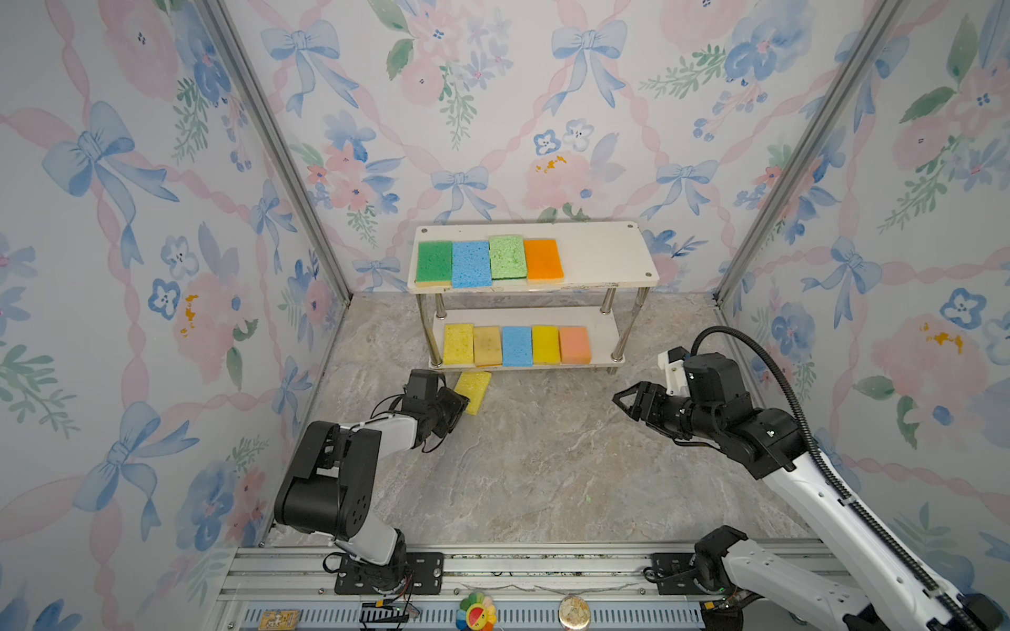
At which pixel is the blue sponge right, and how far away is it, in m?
(517, 342), 1.019 m
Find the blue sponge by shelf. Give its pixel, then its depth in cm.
(472, 264), 78.2 cm
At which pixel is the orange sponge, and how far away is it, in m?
(544, 264), 0.778 m
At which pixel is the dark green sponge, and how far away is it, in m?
(434, 264), 0.770 m
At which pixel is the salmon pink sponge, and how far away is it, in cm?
(575, 342), 101.2 cm
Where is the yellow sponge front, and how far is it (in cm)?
(546, 348), 100.1 cm
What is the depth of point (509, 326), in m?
1.05
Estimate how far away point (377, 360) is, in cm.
107.9
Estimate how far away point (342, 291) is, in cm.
122.4
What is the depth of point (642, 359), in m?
1.08
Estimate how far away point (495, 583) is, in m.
0.75
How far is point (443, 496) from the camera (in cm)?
85.0
